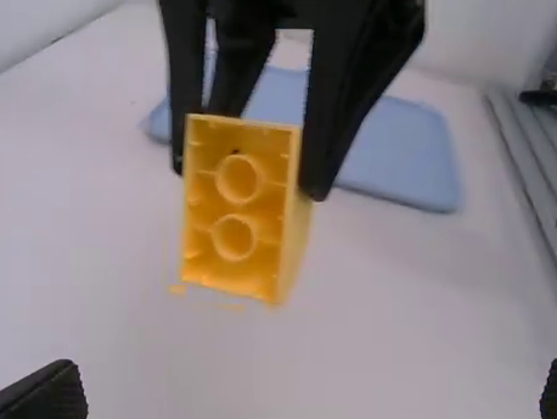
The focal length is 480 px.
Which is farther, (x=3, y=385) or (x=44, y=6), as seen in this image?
(x=44, y=6)

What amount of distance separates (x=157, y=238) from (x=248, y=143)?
32.4 cm

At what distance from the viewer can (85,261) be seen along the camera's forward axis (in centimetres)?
39.6

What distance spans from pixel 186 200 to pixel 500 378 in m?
0.34

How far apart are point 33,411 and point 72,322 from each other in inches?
11.52

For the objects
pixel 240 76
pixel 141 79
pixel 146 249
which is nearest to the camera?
pixel 240 76

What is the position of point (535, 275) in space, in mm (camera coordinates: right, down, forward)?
(270, 70, 478)

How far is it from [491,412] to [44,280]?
0.35 metres

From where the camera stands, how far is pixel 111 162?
0.51m

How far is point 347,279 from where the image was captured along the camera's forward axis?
42.9cm

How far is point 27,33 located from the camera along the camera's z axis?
665 millimetres

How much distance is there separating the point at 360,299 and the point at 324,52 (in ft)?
1.06

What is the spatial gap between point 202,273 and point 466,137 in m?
0.66

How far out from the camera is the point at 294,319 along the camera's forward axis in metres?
0.38

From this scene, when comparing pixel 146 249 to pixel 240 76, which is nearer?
pixel 240 76

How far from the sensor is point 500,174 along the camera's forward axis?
2.079ft

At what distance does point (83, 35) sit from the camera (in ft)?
2.42

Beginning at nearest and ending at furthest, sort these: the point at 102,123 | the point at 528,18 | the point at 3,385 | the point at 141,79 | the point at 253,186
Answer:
the point at 253,186 → the point at 3,385 → the point at 102,123 → the point at 141,79 → the point at 528,18

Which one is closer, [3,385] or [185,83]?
[185,83]

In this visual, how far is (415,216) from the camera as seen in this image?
0.52 m

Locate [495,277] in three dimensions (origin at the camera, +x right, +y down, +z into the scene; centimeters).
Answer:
(22.0, 6.8, 46.5)

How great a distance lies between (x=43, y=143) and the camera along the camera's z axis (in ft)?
1.67

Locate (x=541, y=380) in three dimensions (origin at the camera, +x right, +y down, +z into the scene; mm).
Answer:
(217, 141, 374)
